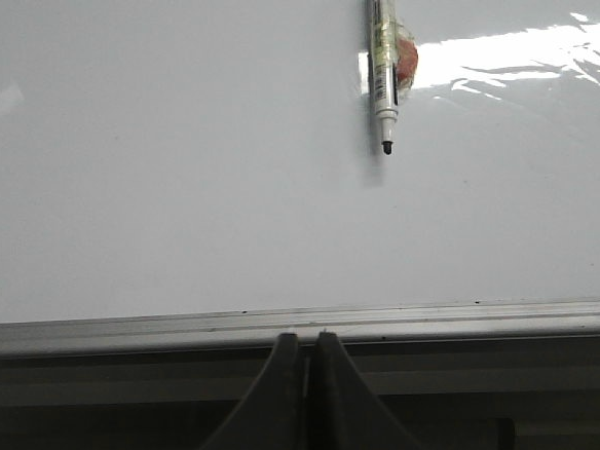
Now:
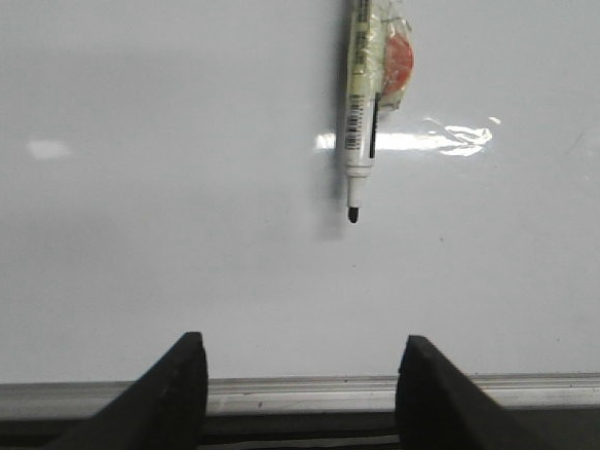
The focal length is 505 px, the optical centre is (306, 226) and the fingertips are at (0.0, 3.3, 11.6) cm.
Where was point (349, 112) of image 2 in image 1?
[376, 77]
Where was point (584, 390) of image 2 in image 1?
out of view
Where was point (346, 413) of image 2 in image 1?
[405, 339]
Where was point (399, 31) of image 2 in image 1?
[403, 35]
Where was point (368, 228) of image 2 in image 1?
[403, 174]
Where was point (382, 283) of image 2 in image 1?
[420, 219]
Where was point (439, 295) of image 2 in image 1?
[471, 228]
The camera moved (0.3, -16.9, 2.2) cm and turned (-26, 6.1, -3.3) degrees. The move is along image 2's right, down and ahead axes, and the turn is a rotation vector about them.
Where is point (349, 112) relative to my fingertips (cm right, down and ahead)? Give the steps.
Match in image 1: (376, 77)
Lens distortion: small
Without the rotation = (376, 77) rotated by (26, -6.1, 3.3) degrees = (352, -227)
Disparity in y = -227 - 112 = -339 px
Pixels from centre = -227 - 226 = -453 px
Depth = (focal length * move down - pixels from centre * move ahead) / disparity = (505 * (-16.9) - (-453) * 2.2) / (-339) = (-8534.5 - (-996.6)) / (-339) = -7537.9 / (-339) = 22.2 cm
Right of the camera = (x - centre x) * depth / focal length = (349 - 306) * 22.2 / 505 = 1.9 cm
Down from the camera = (y - centre y) * depth / focal length = (112 - 226) * 22.2 / 505 = -5.0 cm
Offset = (right, down, depth) - fingertips = (1.9, -5.0, 22.2) - (0.0, 3.3, 11.6) = (1.9, -8.3, 10.6) cm
Would the fingertips close on that exact spot? no
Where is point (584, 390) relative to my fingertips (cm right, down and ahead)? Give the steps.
Match in image 1: out of view, so can't triangulate
Depth ≈ 27.9 cm
Right of the camera ≈ 15.1 cm
Down from the camera ≈ 9.0 cm
Offset = (right, down, depth) - fingertips = (15.1, 9.0, 27.9) - (0.0, 3.3, 11.6) = (15.1, 5.7, 16.3) cm
Would the fingertips close on that exact spot? no
